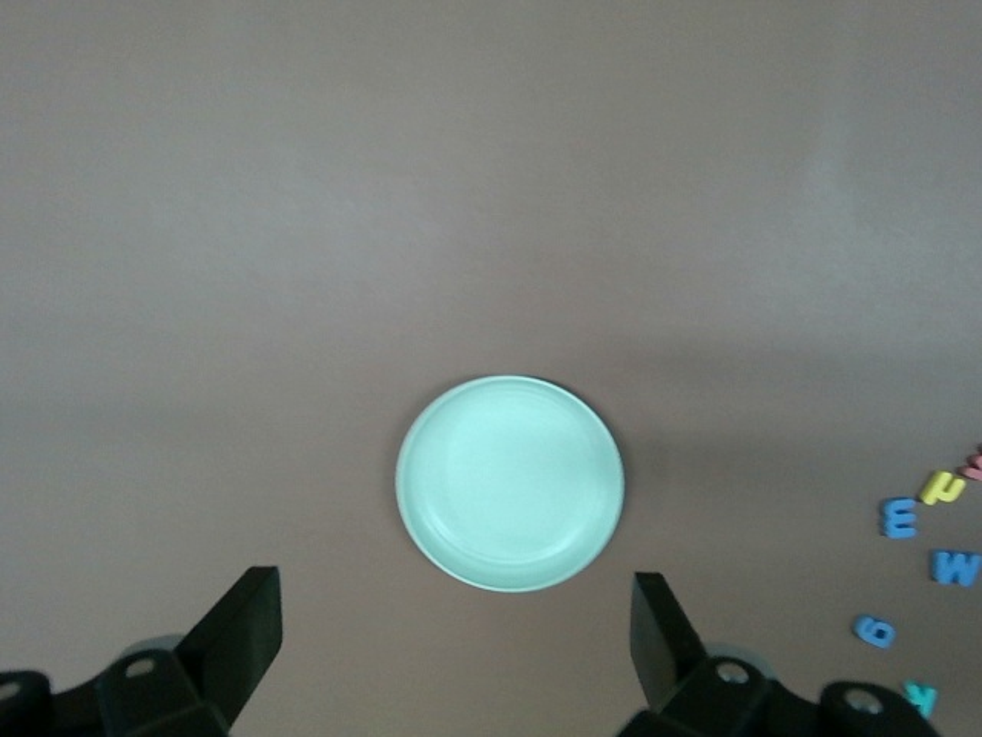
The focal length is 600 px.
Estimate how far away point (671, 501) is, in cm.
55.1
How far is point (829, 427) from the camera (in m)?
0.537
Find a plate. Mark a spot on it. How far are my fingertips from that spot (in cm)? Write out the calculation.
Where the fingertips would meet: pixel (458, 600), depth ≈ 16.4 cm
Plate: pixel (510, 472), depth ≈ 54.7 cm
Ahead = object depth - fingertip depth = 54.7 - 16.4 = 38.3 cm
Right of the fingertips ≈ 2.4 cm
Down from the fingertips ≈ 2.7 cm
Distance = √(ahead² + right² + down²) = √(38.3² + 2.4² + 2.7²) = 38.5 cm
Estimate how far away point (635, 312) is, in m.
0.526
